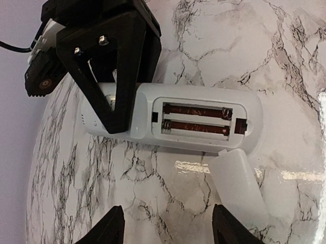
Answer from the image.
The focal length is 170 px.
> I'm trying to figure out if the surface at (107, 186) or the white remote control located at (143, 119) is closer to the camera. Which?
the white remote control located at (143, 119)
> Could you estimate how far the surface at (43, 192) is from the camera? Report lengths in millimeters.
309 mm
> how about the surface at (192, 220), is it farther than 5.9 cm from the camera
yes
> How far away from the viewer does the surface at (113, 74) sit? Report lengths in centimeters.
14.6 cm
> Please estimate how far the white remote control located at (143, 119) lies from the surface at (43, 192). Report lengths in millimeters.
369 mm
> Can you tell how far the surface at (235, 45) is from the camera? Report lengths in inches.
6.0 in
